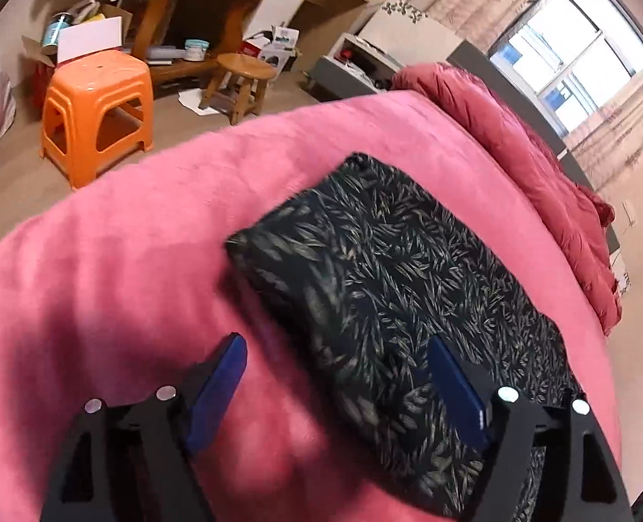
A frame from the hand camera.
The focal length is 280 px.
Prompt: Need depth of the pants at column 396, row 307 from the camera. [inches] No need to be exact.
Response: 5

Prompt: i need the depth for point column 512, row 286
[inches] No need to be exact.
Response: 8

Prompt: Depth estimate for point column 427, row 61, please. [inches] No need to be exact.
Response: 49

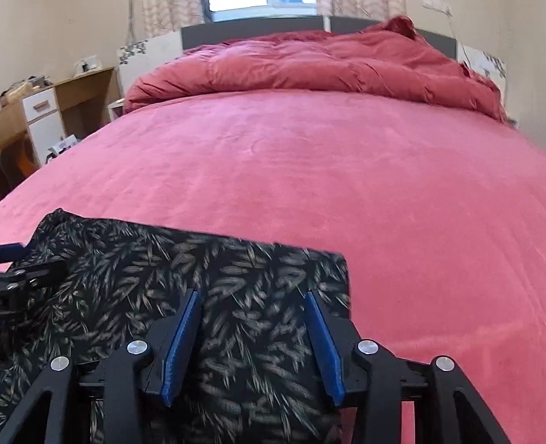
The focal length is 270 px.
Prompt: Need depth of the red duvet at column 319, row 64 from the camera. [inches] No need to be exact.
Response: 34

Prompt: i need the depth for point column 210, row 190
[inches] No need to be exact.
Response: 12

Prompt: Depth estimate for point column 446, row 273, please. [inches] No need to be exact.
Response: 8

